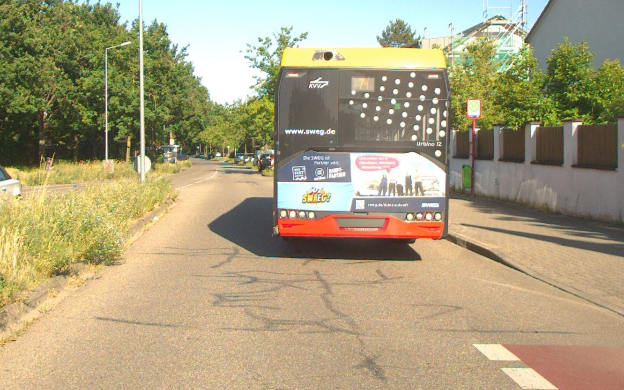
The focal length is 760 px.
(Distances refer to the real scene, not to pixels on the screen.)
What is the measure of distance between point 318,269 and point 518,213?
9333 millimetres

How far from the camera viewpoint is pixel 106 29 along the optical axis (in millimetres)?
68627

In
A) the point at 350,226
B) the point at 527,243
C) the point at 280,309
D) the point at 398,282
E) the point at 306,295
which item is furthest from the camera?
the point at 527,243

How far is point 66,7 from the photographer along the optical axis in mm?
61970

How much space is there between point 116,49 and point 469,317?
54055 millimetres

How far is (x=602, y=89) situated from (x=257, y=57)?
38092 mm

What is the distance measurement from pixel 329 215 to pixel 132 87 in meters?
46.2

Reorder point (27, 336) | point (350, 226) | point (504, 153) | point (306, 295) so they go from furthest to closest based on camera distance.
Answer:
point (504, 153) → point (350, 226) → point (306, 295) → point (27, 336)

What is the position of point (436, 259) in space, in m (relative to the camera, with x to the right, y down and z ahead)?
(1.90, 0.94, 11.79)

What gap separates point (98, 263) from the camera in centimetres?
1026

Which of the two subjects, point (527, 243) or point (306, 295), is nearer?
point (306, 295)

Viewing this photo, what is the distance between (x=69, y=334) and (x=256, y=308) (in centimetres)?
203

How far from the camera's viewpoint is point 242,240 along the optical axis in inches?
541

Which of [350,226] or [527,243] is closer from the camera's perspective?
[350,226]

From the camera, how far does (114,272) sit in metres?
9.67

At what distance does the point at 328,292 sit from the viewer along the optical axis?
8.74 m

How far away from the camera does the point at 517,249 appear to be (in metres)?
12.4

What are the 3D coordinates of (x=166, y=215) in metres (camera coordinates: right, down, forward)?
(-3.65, 0.49, 18.83)

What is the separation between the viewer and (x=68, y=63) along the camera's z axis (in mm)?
58304

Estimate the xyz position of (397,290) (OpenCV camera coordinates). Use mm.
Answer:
(988, 1058, 8972)

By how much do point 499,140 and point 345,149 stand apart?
13174 millimetres

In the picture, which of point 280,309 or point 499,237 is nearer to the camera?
point 280,309

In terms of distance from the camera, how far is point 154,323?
6970 millimetres
